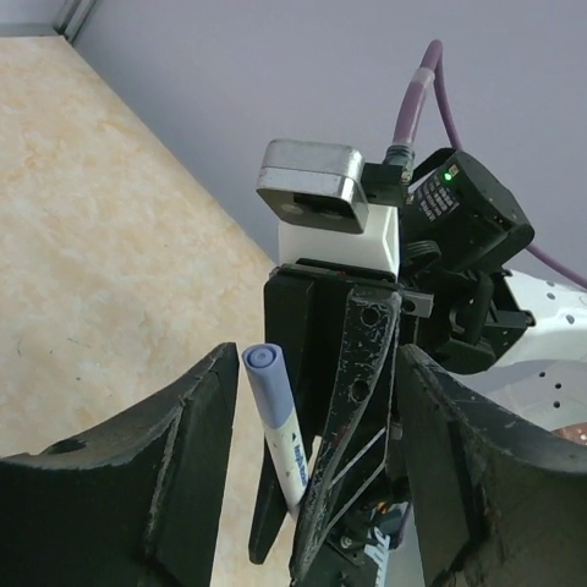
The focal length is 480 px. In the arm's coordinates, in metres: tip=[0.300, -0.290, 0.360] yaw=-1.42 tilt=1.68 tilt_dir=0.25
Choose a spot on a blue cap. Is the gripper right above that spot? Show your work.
Blue cap: pixel (264, 361)
Where the gripper would land: (291, 376)
Error right in the image ≈ -0.015 m
Error up in the image ≈ -0.005 m, after correcting for the viewing angle (in raw pixels, the point is above the landing spot)
Image right, in the arm's axes = (cos(yaw), sin(yaw)) = (cos(-1.42), sin(-1.42)) = (0.150, -0.989)
Image up, in the arm's axes = (-sin(yaw), cos(yaw)) = (0.989, 0.150)
Move = error right * image right + error up * image up = -0.015 * (0.150, -0.989) + (-0.005) * (0.989, 0.150) = (-0.007, 0.014) m
Target = tip + move = (0.300, -0.290) + (-0.007, 0.014) = (0.293, -0.276) m
Length of the move = sqrt((-0.007)^2 + 0.014^2) = 0.016 m
Lined up (within 0.02 m)? 0.016 < 0.02, so yes
